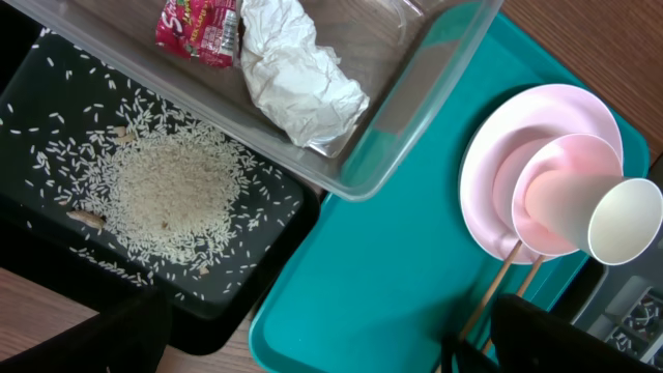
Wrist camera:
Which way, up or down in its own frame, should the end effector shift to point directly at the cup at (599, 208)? down
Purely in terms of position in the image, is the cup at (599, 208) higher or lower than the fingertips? Higher.
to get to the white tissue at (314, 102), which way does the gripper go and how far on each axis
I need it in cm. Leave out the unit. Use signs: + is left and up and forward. [1.4, 1.7, 19.0]
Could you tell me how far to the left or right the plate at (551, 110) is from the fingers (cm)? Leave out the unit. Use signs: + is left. -21.6
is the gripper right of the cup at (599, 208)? No.
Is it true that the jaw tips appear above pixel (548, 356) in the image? Yes.
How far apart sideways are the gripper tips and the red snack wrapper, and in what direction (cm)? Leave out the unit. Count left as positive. 10.4
